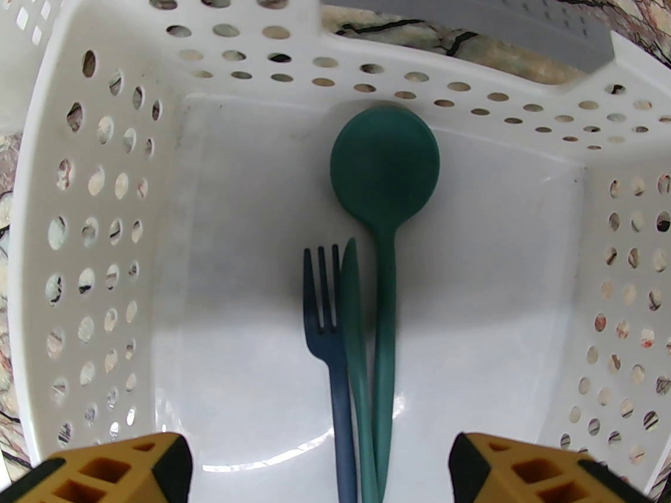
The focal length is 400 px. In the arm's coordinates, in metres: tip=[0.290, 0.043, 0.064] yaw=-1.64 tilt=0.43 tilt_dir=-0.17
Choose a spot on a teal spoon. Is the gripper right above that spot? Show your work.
Teal spoon: at (384, 174)
Where the gripper would land: (323, 350)
Error right in the image: about 0.022 m
Error up in the image: about 0.067 m
Image right, in the arm's axes = (cos(yaw), sin(yaw)) = (cos(-1.64), sin(-1.64)) = (-0.069, -0.998)
Image up, in the arm's axes = (-sin(yaw), cos(yaw)) = (0.998, -0.069)
Move = error right * image right + error up * image up = 0.022 * (-0.069, -0.998) + 0.067 * (0.998, -0.069) = (0.065, -0.027) m
Target = tip + move = (0.290, 0.043) + (0.065, -0.027) = (0.355, 0.016) m
Distance to move = sqrt(0.065^2 + (-0.027)^2) = 0.070 m
Lined up (within 0.02 m)? 0.070 >= 0.02, so no
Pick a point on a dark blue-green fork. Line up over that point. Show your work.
Dark blue-green fork: at (327, 314)
Where the gripper would land: (323, 350)
Error right in the image: about 0.002 m
Error up in the image: about 0.015 m
Image right, in the arm's axes = (cos(yaw), sin(yaw)) = (cos(-1.64), sin(-1.64)) = (-0.069, -0.998)
Image up, in the arm's axes = (-sin(yaw), cos(yaw)) = (0.998, -0.069)
Move = error right * image right + error up * image up = 0.002 * (-0.069, -0.998) + 0.015 * (0.998, -0.069) = (0.015, -0.003) m
Target = tip + move = (0.290, 0.043) + (0.015, -0.003) = (0.305, 0.040) m
Distance to move = sqrt(0.015^2 + (-0.003)^2) = 0.015 m
Lined up before moving (within 0.02 m)? 0.015 < 0.02, so yes
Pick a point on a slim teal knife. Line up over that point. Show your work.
Slim teal knife: at (355, 314)
Where the gripper would land: (323, 350)
Error right in the image: about 0.012 m
Error up in the image: about 0.015 m
Image right, in the arm's axes = (cos(yaw), sin(yaw)) = (cos(-1.64), sin(-1.64)) = (-0.069, -0.998)
Image up, in the arm's axes = (-sin(yaw), cos(yaw)) = (0.998, -0.069)
Move = error right * image right + error up * image up = 0.012 * (-0.069, -0.998) + 0.015 * (0.998, -0.069) = (0.014, -0.013) m
Target = tip + move = (0.290, 0.043) + (0.014, -0.013) = (0.304, 0.030) m
Distance to move = sqrt(0.014^2 + (-0.013)^2) = 0.019 m
Lined up before moving (within 0.02 m)? 0.019 < 0.02, so yes
